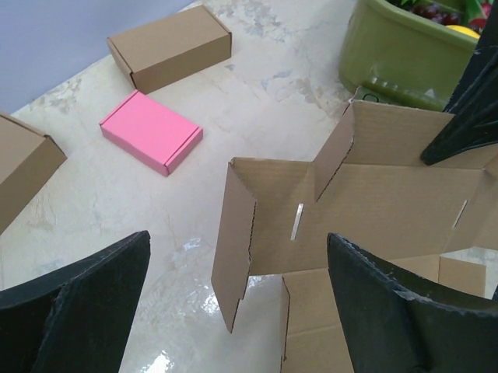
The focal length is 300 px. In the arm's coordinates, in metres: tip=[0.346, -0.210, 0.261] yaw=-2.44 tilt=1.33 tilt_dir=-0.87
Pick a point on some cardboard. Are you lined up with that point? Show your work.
Cardboard: at (32, 157)
Where the gripper would land if lowered vertically: (237, 246)
Offset right in the image ≈ -0.268 m
Offset up in the image ≈ 0.168 m
Image right, in the arm's axes = (cos(yaw), sin(yaw)) = (cos(-2.44), sin(-2.44)) = (-0.764, -0.645)
Image up, in the arm's axes = (-sin(yaw), cos(yaw)) = (0.645, -0.764)
Move = offset right × image right + offset up × image up = -0.268 × (-0.764, -0.645) + 0.168 × (0.645, -0.764) = (0.313, 0.045) m
Target = tip + move = (0.346, -0.210) + (0.313, 0.045) = (0.659, -0.165) m
Length of the move = √(0.313² + 0.045²) = 0.316 m
Lined up (within 0.02 m)? 0.316 ≥ 0.02, so no
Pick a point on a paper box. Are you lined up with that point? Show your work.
Paper box: at (156, 135)
Where the gripper would land if lowered vertically: (237, 246)
Offset right in the image ≈ -0.122 m
Offset up in the image ≈ 0.224 m
Image right, in the arm's axes = (cos(yaw), sin(yaw)) = (cos(-2.44), sin(-2.44)) = (-0.764, -0.645)
Image up, in the arm's axes = (-sin(yaw), cos(yaw)) = (0.645, -0.764)
Move = offset right × image right + offset up × image up = -0.122 × (-0.764, -0.645) + 0.224 × (0.645, -0.764) = (0.238, -0.092) m
Target = tip + move = (0.346, -0.210) + (0.238, -0.092) = (0.584, -0.302) m
Length of the move = √(0.238² + (-0.092)²) = 0.255 m
Lined up (within 0.02 m)? 0.255 ≥ 0.02, so no
